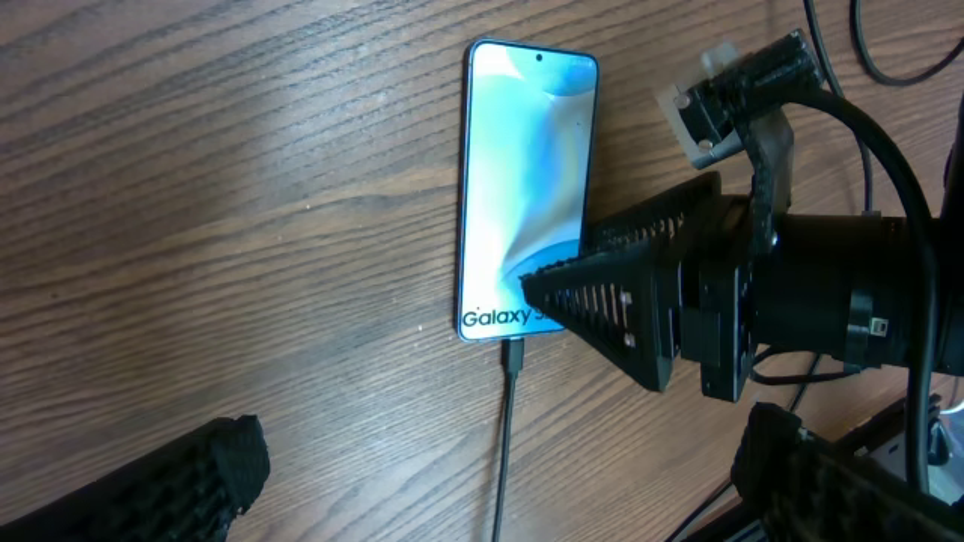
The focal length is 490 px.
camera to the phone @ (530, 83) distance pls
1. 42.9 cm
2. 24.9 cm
2.
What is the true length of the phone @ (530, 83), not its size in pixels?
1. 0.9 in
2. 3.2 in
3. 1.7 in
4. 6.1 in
4.
